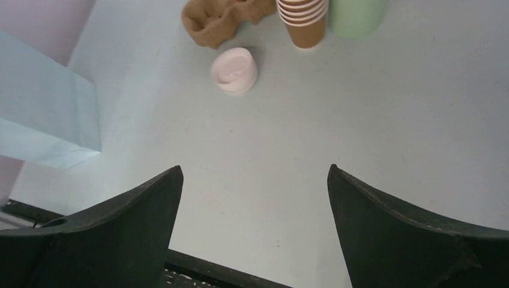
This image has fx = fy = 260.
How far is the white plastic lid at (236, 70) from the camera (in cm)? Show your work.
Real size ≈ 8.9 cm
Edges: (216, 84), (253, 59)
Size in pixels = √((253 - 216)² + (84 - 59)²) = 45 px
Distance = focal length × real size / size in pixels = 260 × 8.9 / 45 = 51.4 cm
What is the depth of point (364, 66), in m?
0.484
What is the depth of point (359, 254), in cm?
10.5
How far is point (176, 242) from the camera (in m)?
0.491
